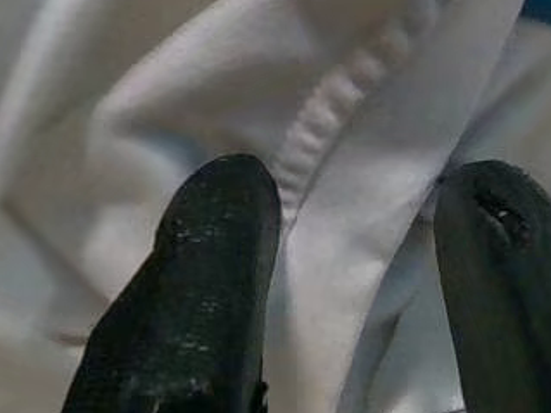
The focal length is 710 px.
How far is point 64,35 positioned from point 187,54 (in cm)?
1.8

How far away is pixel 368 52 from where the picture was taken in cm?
9.2

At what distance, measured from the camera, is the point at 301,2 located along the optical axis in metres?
0.088

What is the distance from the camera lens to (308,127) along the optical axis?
0.328 ft

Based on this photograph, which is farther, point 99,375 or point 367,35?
point 367,35

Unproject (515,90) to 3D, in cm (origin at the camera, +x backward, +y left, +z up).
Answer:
(-11.0, -3.8, 1.8)

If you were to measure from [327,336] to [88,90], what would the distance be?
5.2cm

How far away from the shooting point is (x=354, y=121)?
0.323 ft

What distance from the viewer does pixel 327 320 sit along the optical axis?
10.8cm

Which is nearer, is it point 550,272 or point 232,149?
point 550,272

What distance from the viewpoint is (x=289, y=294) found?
0.109 m

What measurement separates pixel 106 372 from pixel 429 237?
66 millimetres

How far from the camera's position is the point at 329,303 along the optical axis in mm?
107

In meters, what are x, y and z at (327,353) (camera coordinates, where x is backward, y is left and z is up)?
(-0.110, -0.008, -0.022)

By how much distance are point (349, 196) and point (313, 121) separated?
12 mm

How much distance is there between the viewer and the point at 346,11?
8.8cm

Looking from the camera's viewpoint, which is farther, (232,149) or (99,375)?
(232,149)

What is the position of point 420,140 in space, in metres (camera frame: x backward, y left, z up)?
(-0.099, -0.020, 0.009)

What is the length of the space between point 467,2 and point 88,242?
6.9cm

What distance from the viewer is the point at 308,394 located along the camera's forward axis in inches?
4.54

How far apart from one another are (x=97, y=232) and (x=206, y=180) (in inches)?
1.42
